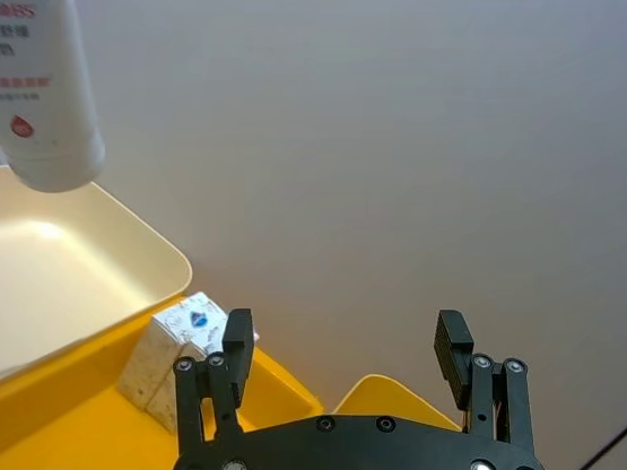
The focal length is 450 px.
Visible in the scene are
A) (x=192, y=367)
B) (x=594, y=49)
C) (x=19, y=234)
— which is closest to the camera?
(x=192, y=367)

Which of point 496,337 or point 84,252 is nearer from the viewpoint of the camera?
point 496,337

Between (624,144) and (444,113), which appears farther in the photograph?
(444,113)

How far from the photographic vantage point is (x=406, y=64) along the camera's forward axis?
13.49 inches

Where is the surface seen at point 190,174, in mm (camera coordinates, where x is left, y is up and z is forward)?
(128, 63, 462)

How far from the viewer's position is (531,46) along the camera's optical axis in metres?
0.30

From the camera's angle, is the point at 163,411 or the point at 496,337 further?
the point at 163,411

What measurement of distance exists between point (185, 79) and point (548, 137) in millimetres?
331

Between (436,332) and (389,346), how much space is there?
241 millimetres

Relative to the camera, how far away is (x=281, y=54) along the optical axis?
0.39m

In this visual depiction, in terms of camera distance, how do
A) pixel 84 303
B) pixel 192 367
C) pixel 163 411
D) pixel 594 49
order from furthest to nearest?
pixel 84 303 → pixel 163 411 → pixel 594 49 → pixel 192 367

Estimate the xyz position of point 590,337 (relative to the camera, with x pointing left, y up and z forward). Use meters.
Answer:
(-0.205, -0.076, 0.323)

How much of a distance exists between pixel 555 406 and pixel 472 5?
1.021 feet

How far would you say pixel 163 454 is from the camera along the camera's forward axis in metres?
0.37

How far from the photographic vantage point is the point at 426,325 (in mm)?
380

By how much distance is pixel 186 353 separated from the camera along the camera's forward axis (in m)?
0.35

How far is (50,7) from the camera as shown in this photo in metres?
0.18

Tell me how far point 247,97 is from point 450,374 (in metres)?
0.33

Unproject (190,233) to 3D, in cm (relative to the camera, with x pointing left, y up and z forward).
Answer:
(13.2, 0.2, 47.9)

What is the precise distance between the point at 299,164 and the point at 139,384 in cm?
23.9

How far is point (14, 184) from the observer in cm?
49.8

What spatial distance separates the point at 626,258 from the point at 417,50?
21.2 cm

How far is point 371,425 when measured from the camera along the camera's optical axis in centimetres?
12.0
